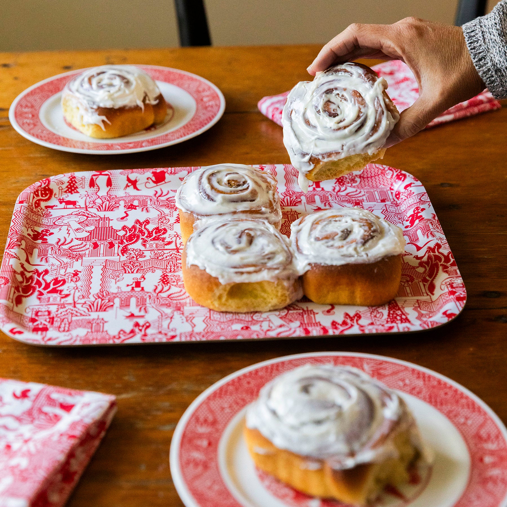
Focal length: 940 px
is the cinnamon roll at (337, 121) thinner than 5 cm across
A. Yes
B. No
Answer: B. No
